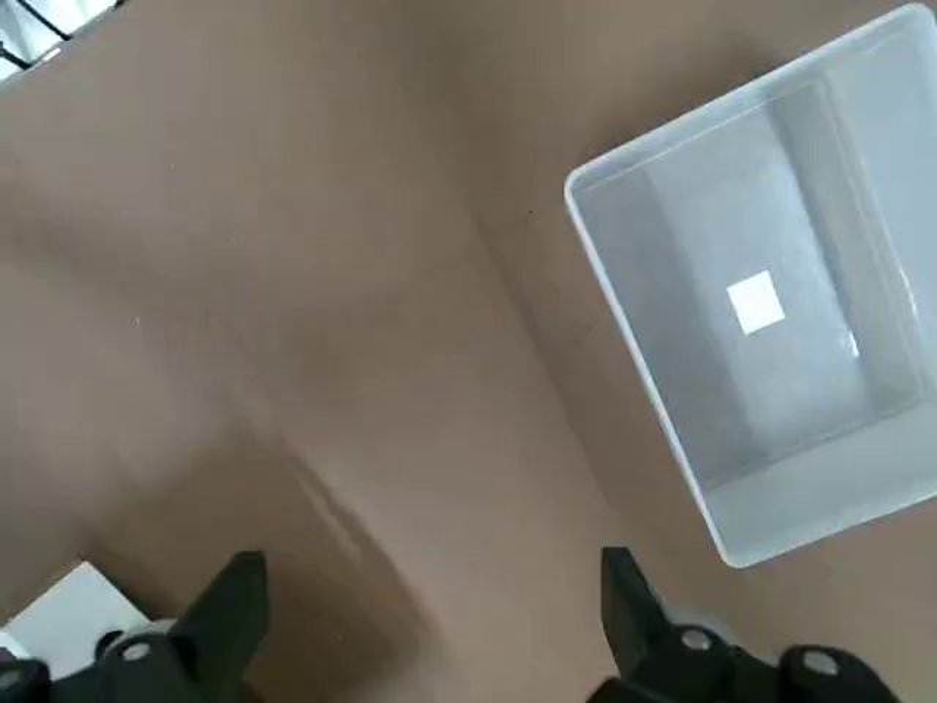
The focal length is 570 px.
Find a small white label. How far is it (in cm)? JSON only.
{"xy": [753, 296], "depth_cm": 47.8}
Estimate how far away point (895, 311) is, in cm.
47.3
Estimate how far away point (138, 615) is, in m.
0.449
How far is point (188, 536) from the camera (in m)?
0.563
